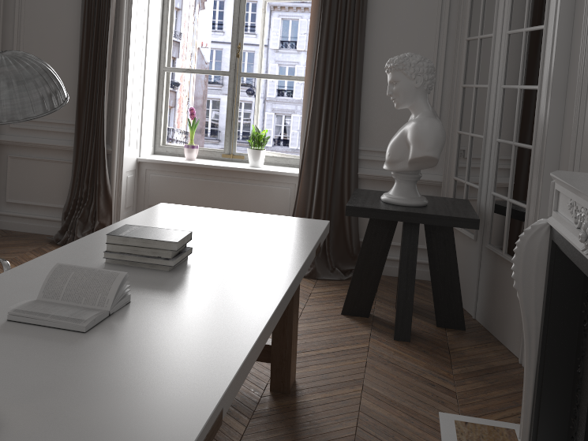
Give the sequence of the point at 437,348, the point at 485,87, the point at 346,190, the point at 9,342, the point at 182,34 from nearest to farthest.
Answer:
1. the point at 9,342
2. the point at 437,348
3. the point at 485,87
4. the point at 346,190
5. the point at 182,34

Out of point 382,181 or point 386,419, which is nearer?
point 386,419

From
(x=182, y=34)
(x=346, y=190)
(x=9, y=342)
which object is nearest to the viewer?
(x=9, y=342)

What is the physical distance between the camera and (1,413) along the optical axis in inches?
54.3

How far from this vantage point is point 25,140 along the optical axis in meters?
5.83

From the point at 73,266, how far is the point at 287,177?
394cm

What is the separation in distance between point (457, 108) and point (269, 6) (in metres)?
4.47

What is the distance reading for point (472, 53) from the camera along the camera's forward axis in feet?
15.8

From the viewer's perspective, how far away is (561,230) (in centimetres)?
262

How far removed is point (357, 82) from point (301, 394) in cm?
270

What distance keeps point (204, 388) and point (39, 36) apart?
16.2ft

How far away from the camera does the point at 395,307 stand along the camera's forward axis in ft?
15.7

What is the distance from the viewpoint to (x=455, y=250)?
14.2 feet

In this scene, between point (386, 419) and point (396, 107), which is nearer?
point (386, 419)

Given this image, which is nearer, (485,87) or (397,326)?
(397,326)

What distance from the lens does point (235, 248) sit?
2.84 metres

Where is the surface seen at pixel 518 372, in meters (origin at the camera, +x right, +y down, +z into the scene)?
(1.18, 0.79, 3.84)

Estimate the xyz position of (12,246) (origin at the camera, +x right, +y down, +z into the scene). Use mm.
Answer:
(-2214, 204, 5489)

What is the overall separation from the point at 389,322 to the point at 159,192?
258cm

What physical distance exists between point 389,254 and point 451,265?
1203 millimetres

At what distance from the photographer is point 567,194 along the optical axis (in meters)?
2.62

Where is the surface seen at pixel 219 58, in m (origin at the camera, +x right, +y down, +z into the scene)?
(-0.97, -2.12, 8.97)

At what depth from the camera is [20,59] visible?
4.29 feet
